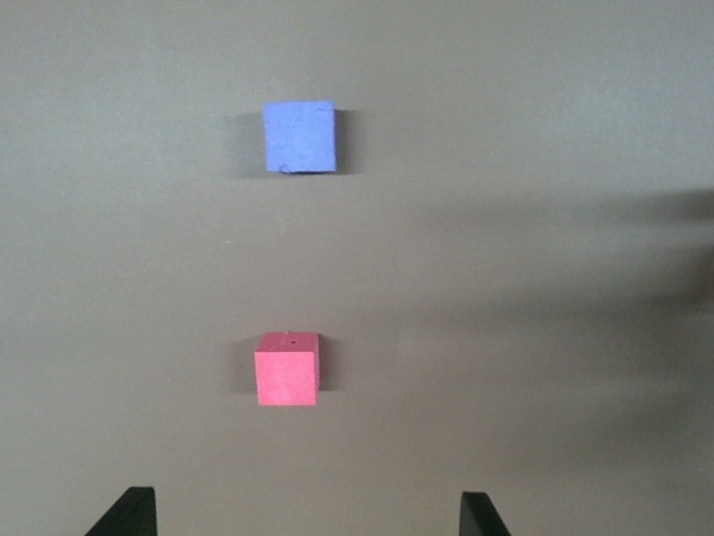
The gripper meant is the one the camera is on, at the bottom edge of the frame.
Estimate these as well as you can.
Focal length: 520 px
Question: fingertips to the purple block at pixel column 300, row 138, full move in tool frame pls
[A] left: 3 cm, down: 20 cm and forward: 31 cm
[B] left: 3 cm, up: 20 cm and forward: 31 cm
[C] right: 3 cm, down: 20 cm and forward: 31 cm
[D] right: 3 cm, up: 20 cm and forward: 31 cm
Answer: B

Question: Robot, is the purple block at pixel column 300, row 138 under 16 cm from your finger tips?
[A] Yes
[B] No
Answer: B

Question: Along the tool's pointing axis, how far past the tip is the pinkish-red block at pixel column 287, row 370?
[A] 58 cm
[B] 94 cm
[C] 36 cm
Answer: C

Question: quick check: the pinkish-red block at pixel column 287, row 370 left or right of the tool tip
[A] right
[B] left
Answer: B

